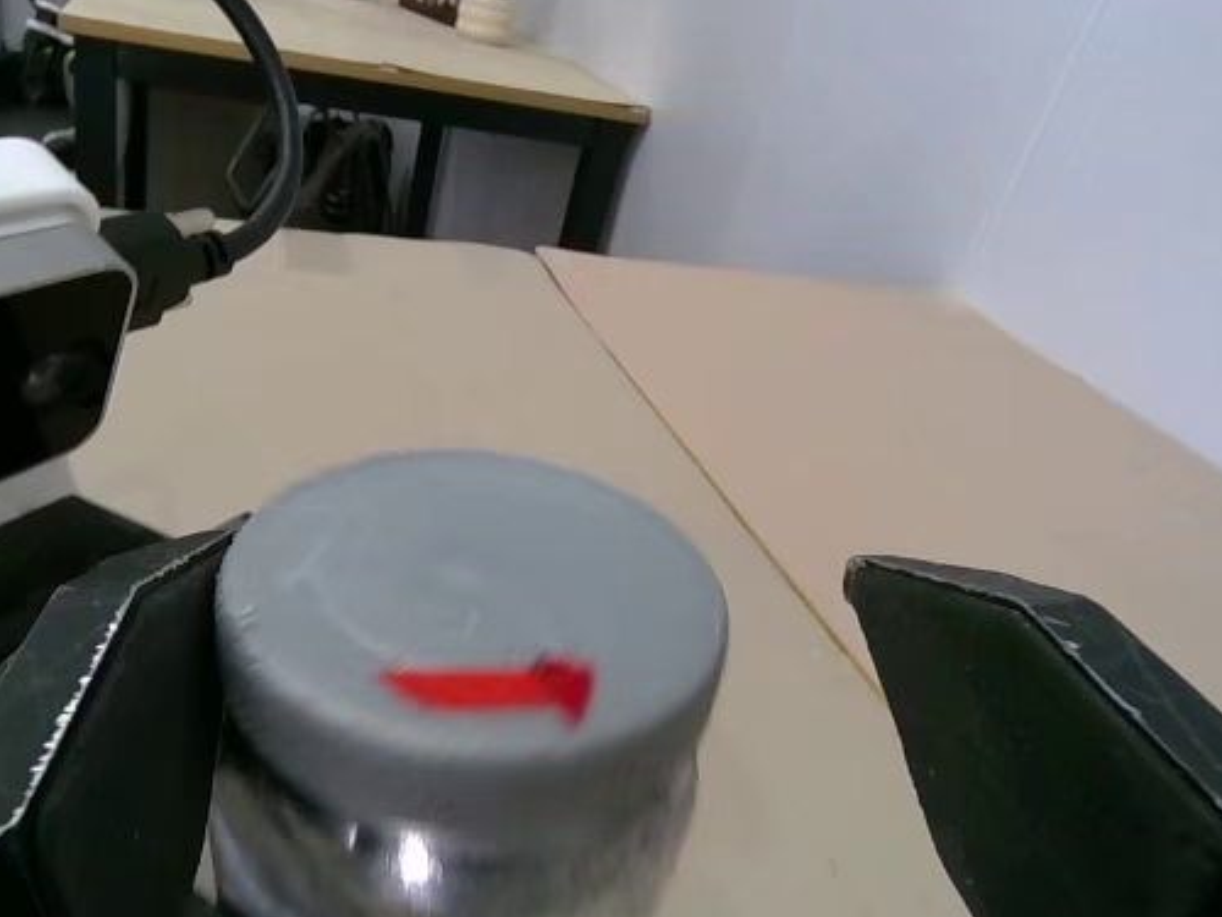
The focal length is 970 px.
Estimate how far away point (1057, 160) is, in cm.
71.2
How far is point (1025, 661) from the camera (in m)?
0.074
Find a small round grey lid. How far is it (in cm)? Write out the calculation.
Location: (411, 597)
Endpoints: (218, 608), (716, 678)
Size in pixels = sqrt((716 - 218)**2 + (678 - 608)**2) = 503 px
True size ~ 4.3 cm
Distance = focal length * true size / size in pixels = 970 * 4.3 / 503 = 8.3 cm
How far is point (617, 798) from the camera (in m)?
0.080
